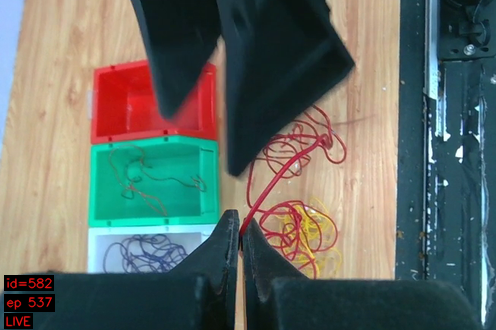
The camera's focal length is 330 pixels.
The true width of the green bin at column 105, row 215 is 12.0 cm.
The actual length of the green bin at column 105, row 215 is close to 18.4 cm.
